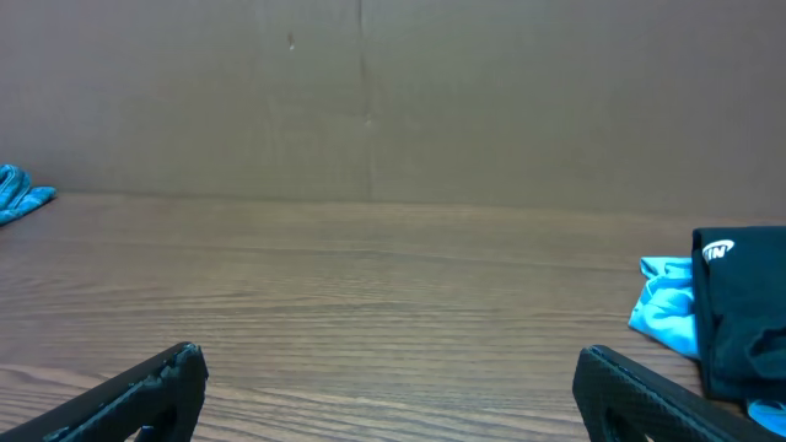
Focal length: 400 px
Q: The white logo is on the left or the right of the end effector?
[1] left
[2] right
A: [2]
Q: Is the white logo beyond where the jaws end up after a 10cm advance along their pointing direction?
[1] Yes
[2] No
A: [1]
